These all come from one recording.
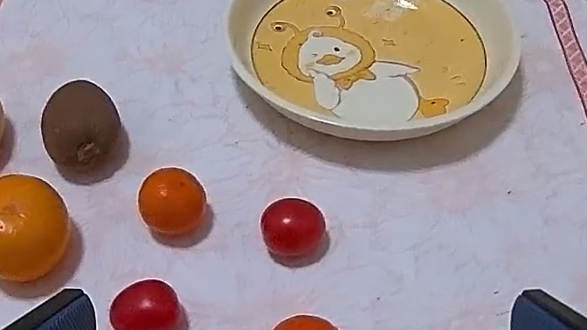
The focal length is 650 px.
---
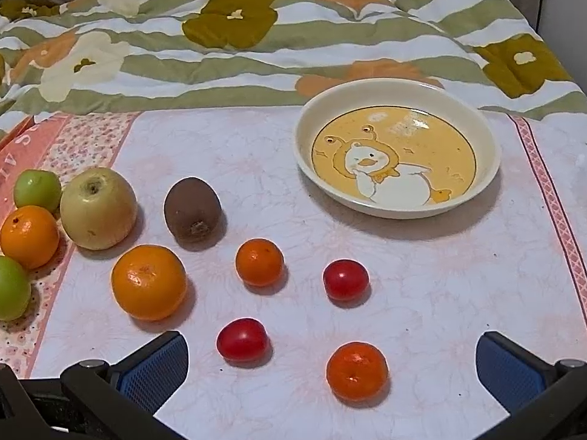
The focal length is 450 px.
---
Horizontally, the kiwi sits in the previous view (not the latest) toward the left.
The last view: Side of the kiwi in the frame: left.
